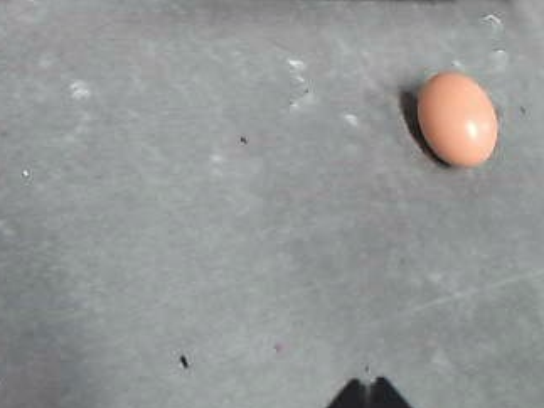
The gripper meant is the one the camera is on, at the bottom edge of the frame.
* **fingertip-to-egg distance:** 12.9 inches
